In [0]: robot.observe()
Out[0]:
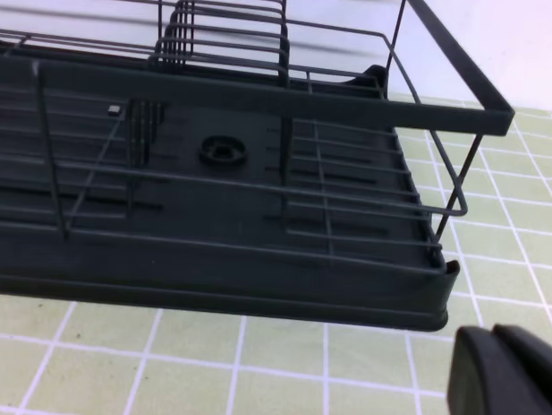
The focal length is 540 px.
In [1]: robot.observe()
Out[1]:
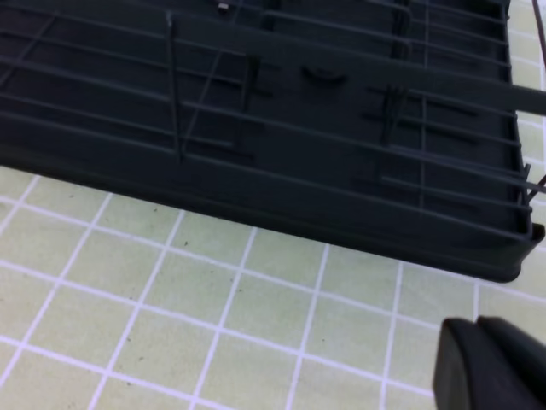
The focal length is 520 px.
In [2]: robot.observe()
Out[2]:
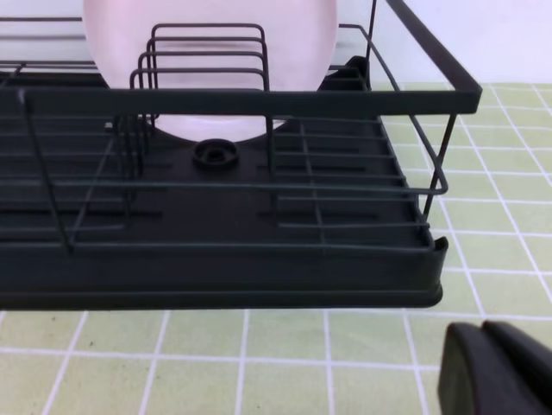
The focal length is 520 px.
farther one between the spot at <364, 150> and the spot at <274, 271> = The spot at <364, 150>
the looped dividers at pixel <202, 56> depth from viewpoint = 472 millimeters
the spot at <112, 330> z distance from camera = 312 millimeters
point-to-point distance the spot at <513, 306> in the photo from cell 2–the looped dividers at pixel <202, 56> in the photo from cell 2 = 324 millimeters
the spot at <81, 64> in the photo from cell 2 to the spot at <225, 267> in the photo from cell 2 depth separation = 261 millimeters
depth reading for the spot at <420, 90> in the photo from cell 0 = 606 millimeters
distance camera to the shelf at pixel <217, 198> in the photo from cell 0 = 384 millimeters
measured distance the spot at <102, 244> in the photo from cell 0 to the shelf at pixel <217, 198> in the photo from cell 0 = 102 millimeters
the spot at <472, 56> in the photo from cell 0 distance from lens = 584 millimeters
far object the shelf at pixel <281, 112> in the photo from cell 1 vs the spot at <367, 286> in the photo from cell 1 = The shelf at pixel <281, 112> in the photo from cell 1
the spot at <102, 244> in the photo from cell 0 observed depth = 303 millimeters
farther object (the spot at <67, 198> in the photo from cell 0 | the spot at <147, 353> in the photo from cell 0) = The spot at <67, 198> in the photo from cell 0
